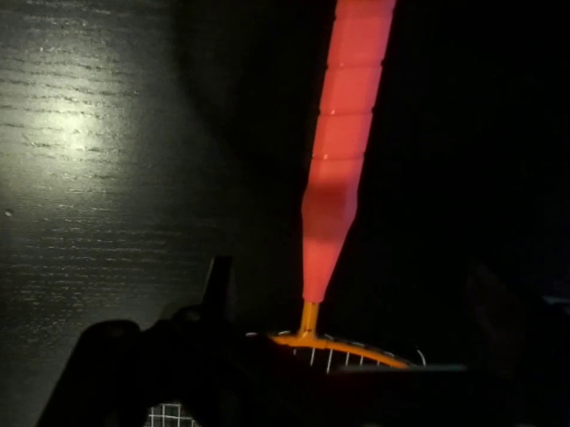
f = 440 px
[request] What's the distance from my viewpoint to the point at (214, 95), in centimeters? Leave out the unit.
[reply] 20.7
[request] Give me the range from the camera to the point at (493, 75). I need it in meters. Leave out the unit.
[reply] 0.209
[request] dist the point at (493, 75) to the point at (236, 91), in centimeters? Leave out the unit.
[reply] 12.1
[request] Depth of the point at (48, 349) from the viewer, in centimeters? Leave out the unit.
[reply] 24.8
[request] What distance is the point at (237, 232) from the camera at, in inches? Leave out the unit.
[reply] 9.1
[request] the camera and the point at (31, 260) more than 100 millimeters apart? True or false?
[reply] true
